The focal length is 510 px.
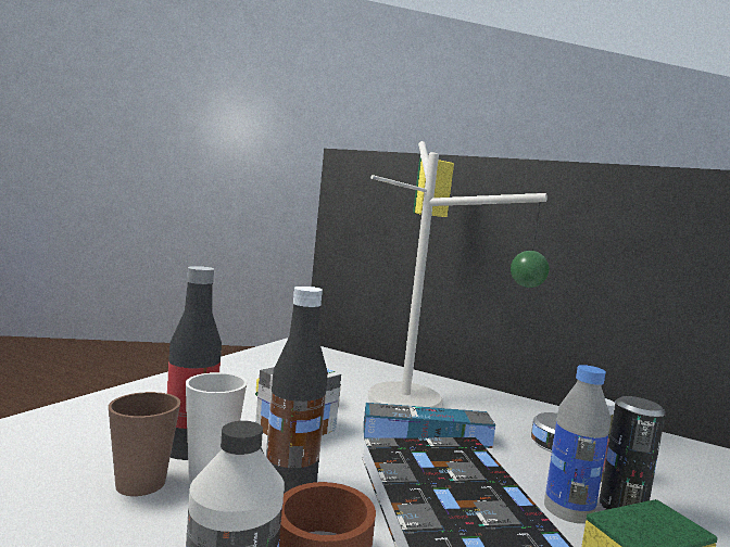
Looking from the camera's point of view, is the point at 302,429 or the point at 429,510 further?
the point at 302,429

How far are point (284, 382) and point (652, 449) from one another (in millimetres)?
419

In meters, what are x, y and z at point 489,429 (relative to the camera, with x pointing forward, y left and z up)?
(0.728, -0.180, -0.225)

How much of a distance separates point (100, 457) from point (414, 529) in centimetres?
38.4

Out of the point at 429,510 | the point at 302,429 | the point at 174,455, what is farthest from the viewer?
the point at 174,455

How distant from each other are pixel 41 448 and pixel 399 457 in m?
0.426

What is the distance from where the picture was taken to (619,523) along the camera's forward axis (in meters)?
0.499

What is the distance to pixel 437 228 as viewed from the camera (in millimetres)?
1132

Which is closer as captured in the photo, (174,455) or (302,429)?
(302,429)

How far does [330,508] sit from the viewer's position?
1.670ft

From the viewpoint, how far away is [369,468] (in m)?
0.629

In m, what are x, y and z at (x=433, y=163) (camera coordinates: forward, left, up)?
(0.828, -0.113, 0.180)

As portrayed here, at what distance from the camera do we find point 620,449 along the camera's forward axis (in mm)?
574

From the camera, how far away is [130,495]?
0.544m

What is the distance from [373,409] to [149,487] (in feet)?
1.007

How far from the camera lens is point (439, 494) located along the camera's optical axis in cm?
54.6

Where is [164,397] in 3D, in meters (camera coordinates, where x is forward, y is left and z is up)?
(0.588, 0.226, -0.141)

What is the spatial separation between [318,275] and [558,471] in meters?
0.825

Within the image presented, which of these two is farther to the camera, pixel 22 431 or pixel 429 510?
pixel 22 431

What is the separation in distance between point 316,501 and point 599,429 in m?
0.313

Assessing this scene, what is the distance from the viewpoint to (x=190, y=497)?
37.8 cm

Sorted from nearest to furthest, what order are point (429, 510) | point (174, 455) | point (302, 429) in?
point (429, 510) < point (302, 429) < point (174, 455)

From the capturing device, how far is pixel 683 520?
1.686 feet
